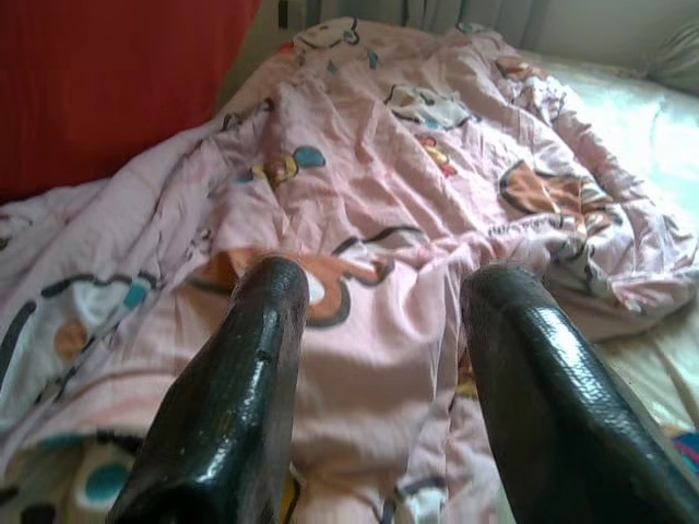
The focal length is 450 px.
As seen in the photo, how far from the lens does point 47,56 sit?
36.7 centimetres

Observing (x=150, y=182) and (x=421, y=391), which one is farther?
(x=150, y=182)

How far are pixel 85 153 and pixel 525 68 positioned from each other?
948 millimetres

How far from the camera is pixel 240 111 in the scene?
781 mm

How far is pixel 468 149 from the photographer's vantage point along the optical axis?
782mm

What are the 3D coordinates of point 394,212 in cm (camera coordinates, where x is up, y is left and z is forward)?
(6.8, -5.9, 59.7)

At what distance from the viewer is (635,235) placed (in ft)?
1.995

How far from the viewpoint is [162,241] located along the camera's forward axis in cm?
46.8

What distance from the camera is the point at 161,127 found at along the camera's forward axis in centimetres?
58.5

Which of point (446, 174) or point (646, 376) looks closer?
point (646, 376)

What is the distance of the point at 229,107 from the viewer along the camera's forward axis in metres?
0.811

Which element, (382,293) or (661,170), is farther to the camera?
(661,170)

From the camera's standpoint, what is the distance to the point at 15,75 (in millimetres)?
355

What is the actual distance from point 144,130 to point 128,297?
0.253 meters

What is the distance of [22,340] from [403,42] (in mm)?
1072

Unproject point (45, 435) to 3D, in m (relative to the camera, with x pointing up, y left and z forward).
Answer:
(-0.115, 0.205, 0.292)

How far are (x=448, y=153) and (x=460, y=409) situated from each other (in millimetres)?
493
